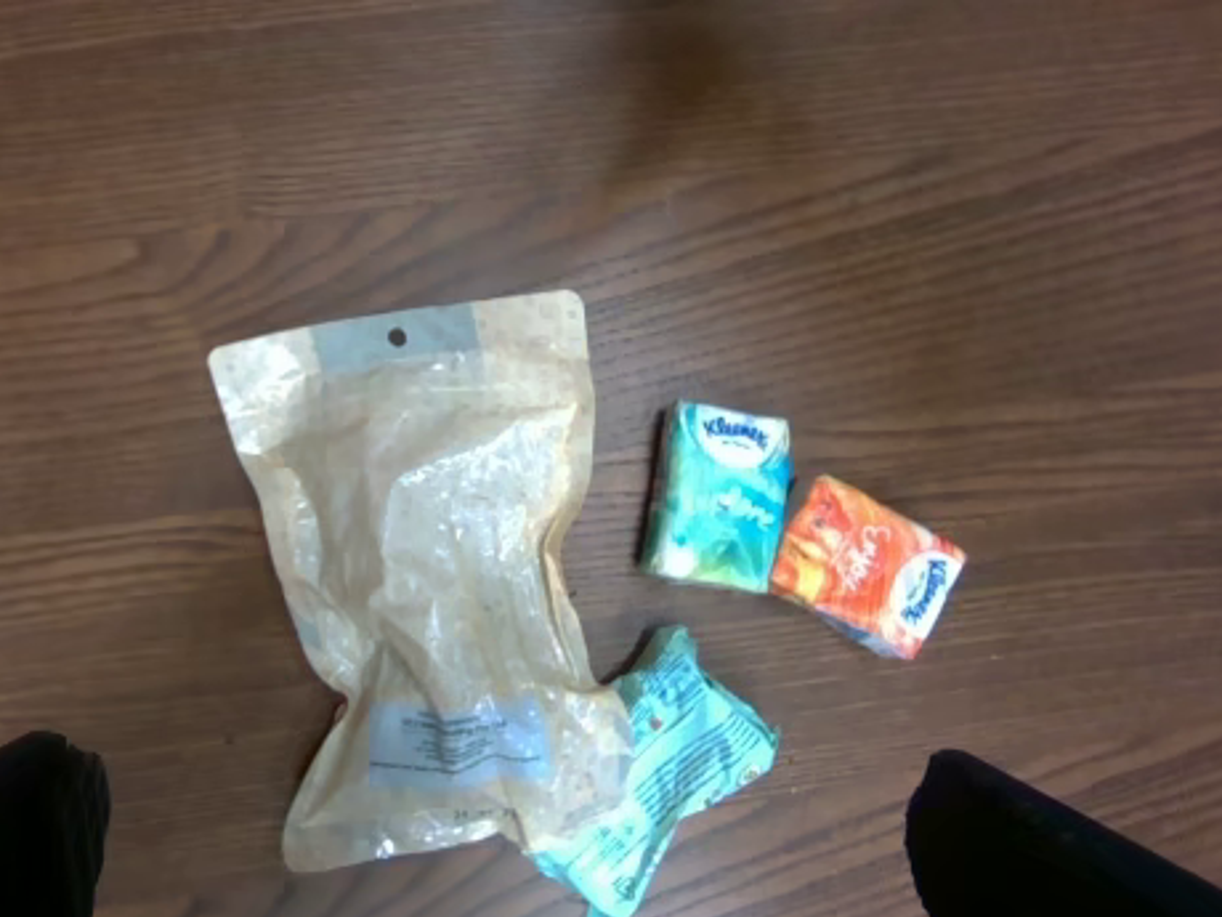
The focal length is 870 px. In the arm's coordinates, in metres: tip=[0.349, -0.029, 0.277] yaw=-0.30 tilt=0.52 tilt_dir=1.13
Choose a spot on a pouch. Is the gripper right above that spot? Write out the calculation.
Pouch: pixel (431, 586)
Where the gripper would land: (447, 607)
Offset right in the picture ≈ -0.006 m
Offset up in the picture ≈ 0.007 m
Picture right, in the arm's axes = (cos(yaw), sin(yaw)) = (cos(-0.30), sin(-0.30)) = (0.955, -0.296)
Picture up, in the arm's axes = (-sin(yaw), cos(yaw)) = (0.296, 0.955)
Move = offset right × picture right + offset up × picture up = -0.006 × (0.955, -0.296) + 0.007 × (0.296, 0.955) = (-0.004, 0.008) m
New position = tip + move = (0.349, -0.029) + (-0.004, 0.008) = (0.345, -0.021) m
Length of the move = √((-0.004)² + 0.008²) = 0.009 m
Lined up (within 0.02 m)? 0.009 < 0.02, so yes
